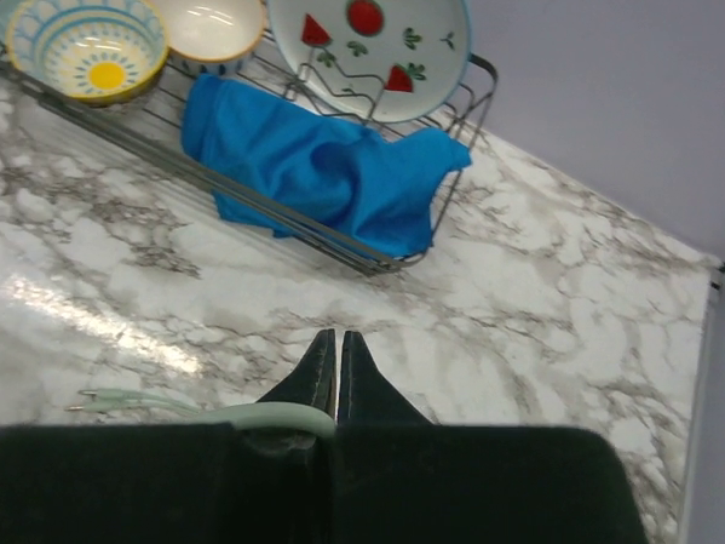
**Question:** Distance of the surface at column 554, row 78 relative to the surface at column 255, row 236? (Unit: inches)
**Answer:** 14.0

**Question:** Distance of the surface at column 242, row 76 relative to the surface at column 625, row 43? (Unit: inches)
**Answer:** 15.1

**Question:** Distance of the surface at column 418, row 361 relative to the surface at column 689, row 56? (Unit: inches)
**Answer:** 14.8

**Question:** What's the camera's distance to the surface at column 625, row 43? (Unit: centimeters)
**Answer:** 43.7

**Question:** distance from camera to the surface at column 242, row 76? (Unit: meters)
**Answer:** 0.513

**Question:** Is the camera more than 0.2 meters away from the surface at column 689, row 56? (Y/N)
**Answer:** Y.

